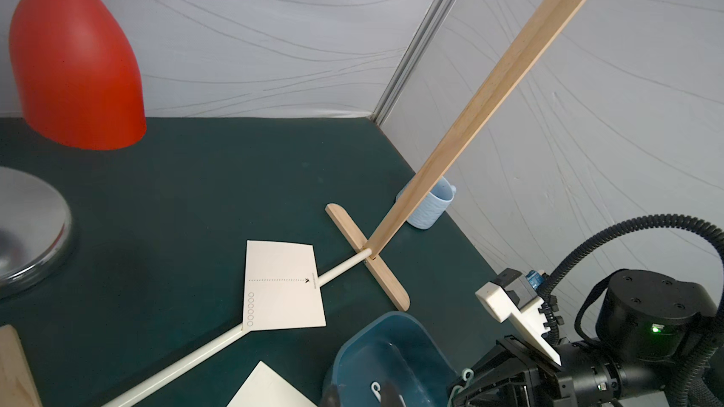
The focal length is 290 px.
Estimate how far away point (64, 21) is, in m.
0.199
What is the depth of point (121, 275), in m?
0.323
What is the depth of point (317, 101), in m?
0.671
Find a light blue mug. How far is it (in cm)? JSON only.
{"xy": [436, 202], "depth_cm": 57.9}
